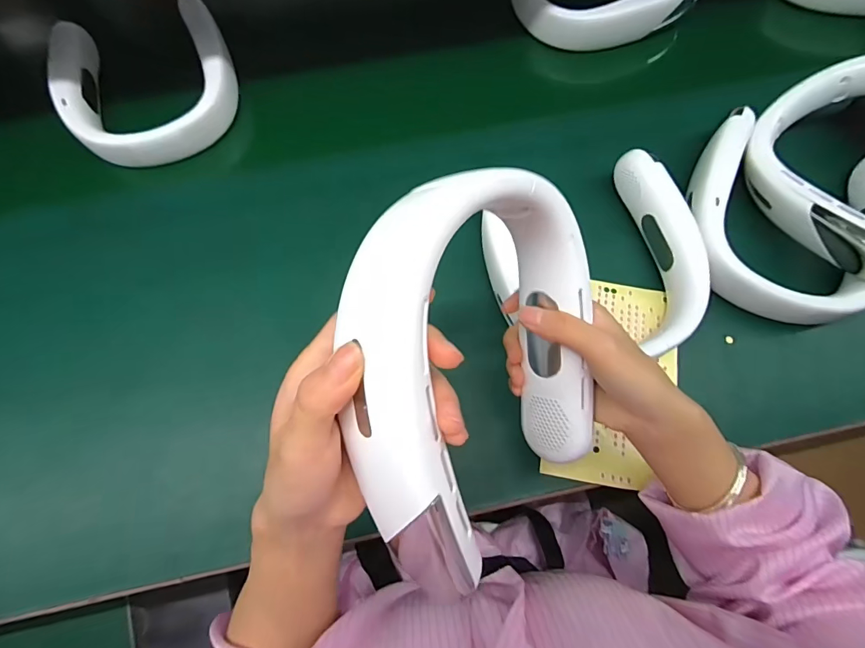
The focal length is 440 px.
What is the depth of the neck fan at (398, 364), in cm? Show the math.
Edge pixels: (466, 170), (466, 593)
Physical span ≈ 23.2 cm
Apparent span = 593 − 170 = 423 px
Depth = focal length × physical span ÷ apparent span = 440 × 23.2 ÷ 423 = 24.1 cm
